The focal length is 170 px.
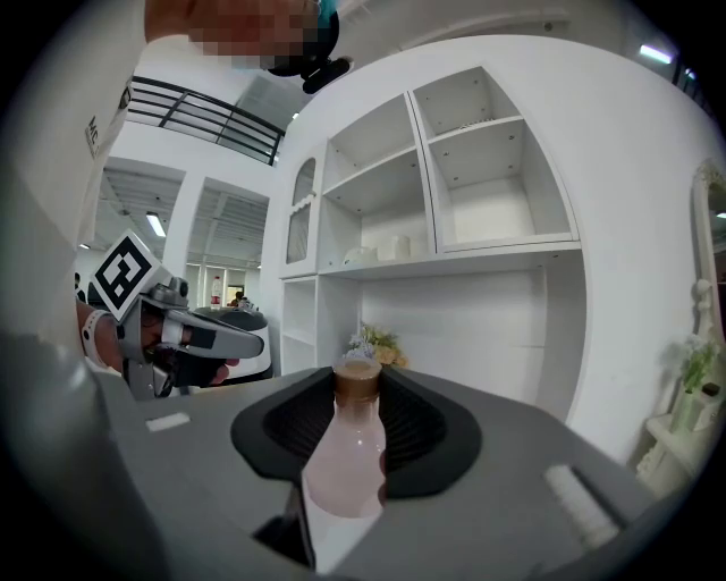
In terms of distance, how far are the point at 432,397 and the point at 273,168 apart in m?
2.44

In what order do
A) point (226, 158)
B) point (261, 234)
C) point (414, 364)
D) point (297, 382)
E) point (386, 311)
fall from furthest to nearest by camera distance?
point (261, 234) > point (226, 158) > point (386, 311) > point (414, 364) > point (297, 382)

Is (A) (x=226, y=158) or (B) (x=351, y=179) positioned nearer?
(B) (x=351, y=179)

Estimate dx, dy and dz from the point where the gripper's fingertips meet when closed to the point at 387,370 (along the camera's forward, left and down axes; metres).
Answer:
(-0.010, -0.022, -0.003)

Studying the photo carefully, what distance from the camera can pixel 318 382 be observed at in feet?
0.28

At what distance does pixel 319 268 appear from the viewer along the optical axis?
574 mm

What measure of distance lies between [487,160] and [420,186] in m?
0.23

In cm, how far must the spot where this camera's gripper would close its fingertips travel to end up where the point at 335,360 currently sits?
57.2

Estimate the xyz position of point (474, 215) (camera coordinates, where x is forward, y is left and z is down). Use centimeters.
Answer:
(45.1, -34.9, -22.6)

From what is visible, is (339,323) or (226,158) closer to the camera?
(339,323)

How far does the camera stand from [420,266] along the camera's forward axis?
0.39m

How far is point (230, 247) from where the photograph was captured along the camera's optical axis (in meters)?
3.15

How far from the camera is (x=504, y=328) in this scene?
404 mm

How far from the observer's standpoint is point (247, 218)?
229.6 cm

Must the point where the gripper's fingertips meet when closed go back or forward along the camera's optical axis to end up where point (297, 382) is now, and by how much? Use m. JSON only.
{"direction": "back", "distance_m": 0.027}

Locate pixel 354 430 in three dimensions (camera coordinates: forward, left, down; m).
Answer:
(0.099, 0.005, 0.100)

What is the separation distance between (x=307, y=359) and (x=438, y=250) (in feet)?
2.47

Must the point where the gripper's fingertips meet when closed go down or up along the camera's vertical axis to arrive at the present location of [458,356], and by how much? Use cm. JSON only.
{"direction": "down", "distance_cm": 16.7}

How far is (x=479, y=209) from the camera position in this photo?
44.1cm

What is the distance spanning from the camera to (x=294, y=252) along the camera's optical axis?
672 millimetres

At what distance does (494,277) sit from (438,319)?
8.59 inches

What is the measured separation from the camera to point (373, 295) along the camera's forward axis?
2.329 feet

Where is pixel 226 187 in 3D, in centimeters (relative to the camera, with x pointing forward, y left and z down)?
(138.1, 143.9, -106.4)

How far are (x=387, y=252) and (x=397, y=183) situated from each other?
0.24 m

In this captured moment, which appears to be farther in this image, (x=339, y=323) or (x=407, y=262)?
(x=339, y=323)

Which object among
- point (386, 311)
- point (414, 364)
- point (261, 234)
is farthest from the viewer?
point (261, 234)

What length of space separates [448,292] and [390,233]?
12.31 inches
